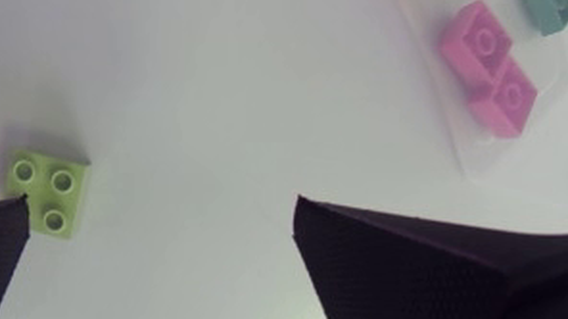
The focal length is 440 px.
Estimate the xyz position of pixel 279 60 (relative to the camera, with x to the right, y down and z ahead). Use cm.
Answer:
(-0.2, -4.5, 19.8)

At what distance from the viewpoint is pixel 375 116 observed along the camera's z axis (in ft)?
0.706

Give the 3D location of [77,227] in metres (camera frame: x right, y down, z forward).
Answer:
(-0.088, 0.032, 0.173)

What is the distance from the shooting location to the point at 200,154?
18.9 centimetres

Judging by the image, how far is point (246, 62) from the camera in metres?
0.193

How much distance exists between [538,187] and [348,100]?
0.160m

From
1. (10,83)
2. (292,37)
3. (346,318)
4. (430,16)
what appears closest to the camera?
(346,318)

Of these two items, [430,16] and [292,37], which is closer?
[292,37]

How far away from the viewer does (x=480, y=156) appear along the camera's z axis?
24.0cm

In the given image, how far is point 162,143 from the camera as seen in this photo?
7.21 inches

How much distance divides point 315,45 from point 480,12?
9.4 cm

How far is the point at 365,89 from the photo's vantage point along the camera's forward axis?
213 mm

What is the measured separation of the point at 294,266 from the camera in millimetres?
206

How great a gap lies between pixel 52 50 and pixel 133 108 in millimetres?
45

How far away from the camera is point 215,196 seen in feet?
0.630

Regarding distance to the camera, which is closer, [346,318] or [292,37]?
[346,318]

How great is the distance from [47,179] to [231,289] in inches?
3.79

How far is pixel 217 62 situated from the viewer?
0.189 meters

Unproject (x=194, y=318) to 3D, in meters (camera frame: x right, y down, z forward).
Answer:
(-0.038, 0.075, 0.192)

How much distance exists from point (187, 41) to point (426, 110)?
130mm

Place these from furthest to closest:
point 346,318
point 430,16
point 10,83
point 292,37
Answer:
point 430,16
point 292,37
point 10,83
point 346,318

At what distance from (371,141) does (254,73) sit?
0.068 m

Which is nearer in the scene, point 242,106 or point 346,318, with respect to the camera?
point 346,318
